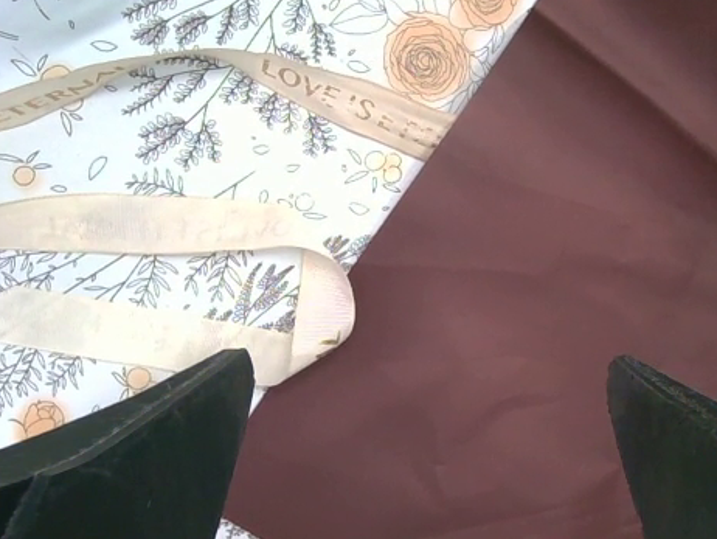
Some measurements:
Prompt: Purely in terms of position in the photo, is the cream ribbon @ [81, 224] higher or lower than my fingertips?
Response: higher

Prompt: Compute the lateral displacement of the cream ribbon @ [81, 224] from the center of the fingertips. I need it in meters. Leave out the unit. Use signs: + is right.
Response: -0.149

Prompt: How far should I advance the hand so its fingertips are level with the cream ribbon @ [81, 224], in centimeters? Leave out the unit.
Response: 10.4

